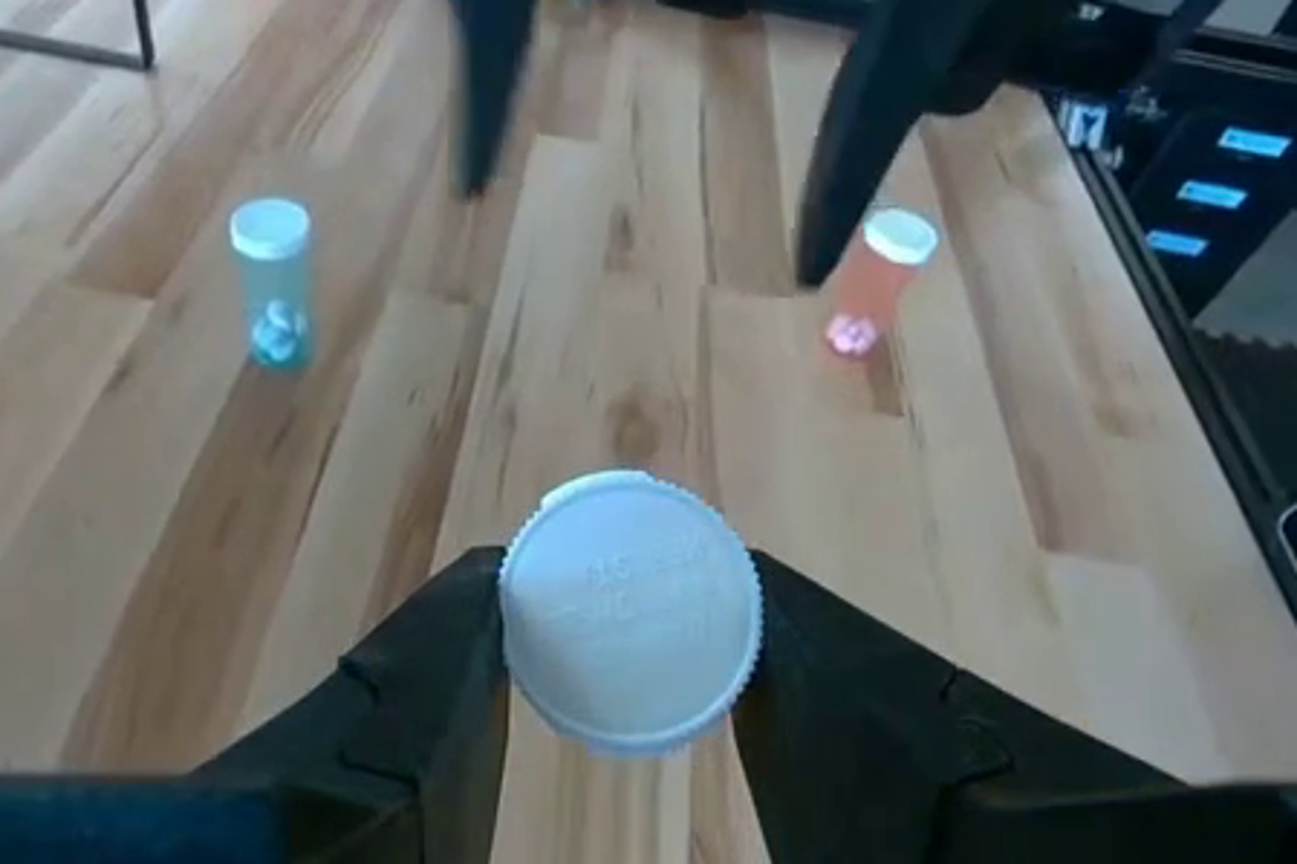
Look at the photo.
From the camera's view, which way should the white cap at (634,608) be slid if it is meant to get closer to the orange bottle at (896,238) sideways: left or right?
A) left
B) right
Answer: B) right
Someone told to hand over the right one of the white cap at (634,608) and the orange bottle at (896,238), as seen in this photo, gives the white cap at (634,608). Was that wrong?
A) no
B) yes
Answer: B) yes
